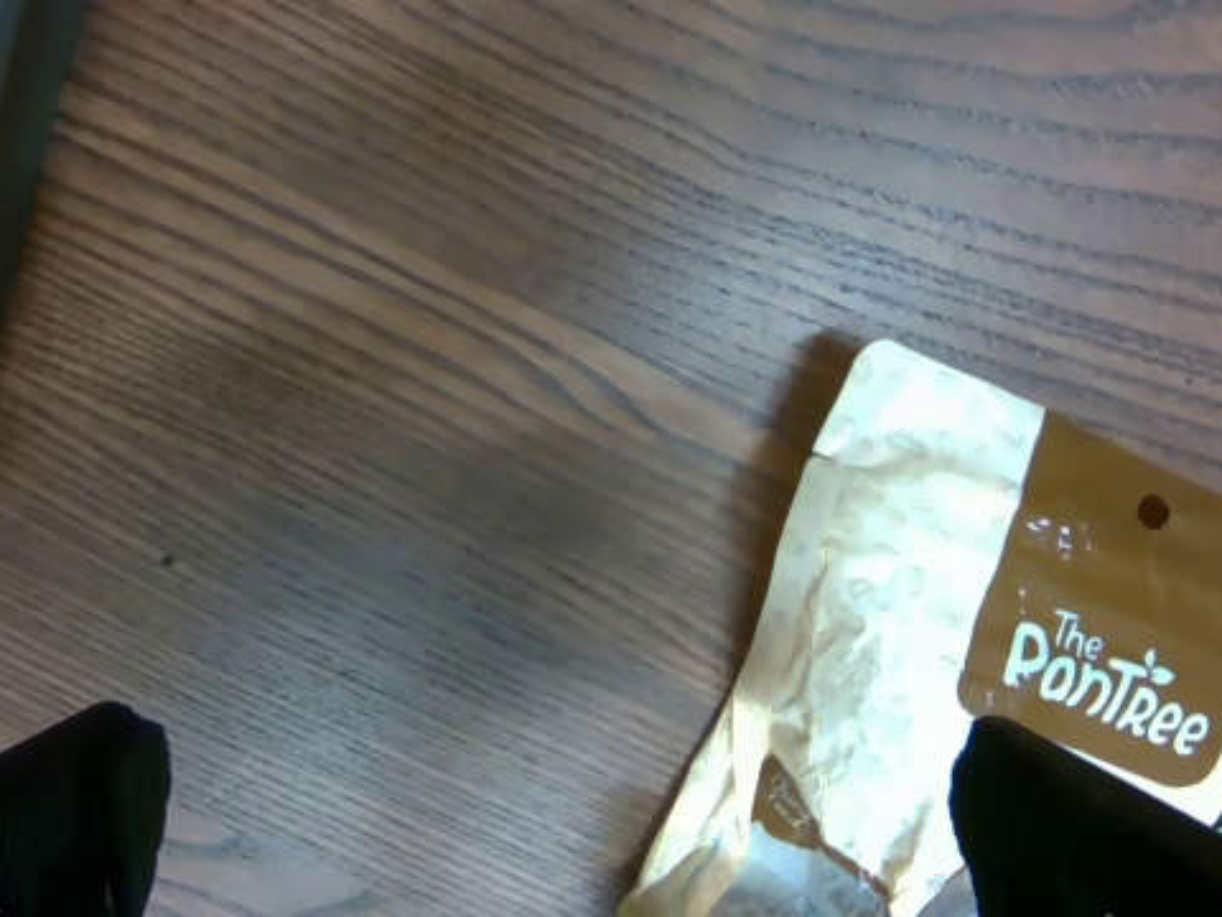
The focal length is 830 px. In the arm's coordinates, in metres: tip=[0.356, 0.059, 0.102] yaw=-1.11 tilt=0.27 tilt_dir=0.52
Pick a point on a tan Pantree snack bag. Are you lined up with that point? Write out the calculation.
Tan Pantree snack bag: pixel (1024, 582)
Going straight down, the gripper lands at: (554, 513)
Gap right in the image ≈ 0.099 m
Gap up in the image ≈ -0.005 m
Image right, in the arm's axes = (cos(yaw), sin(yaw)) = (cos(-1.11), sin(-1.11)) = (0.445, -0.896)
Image up, in the arm's axes = (-sin(yaw), cos(yaw)) = (0.896, 0.445)
Move = gap right · image right + gap up · image up = 0.099 · (0.445, -0.896) + (-0.005) · (0.896, 0.445) = (0.040, -0.091) m
Goal = tip + move = (0.356, 0.059) + (0.040, -0.091) = (0.396, -0.032) m
Distance to move = √(0.040² + (-0.091)²) = 0.099 m
Lined up (within 0.02 m)? 0.099 ≥ 0.02, so no
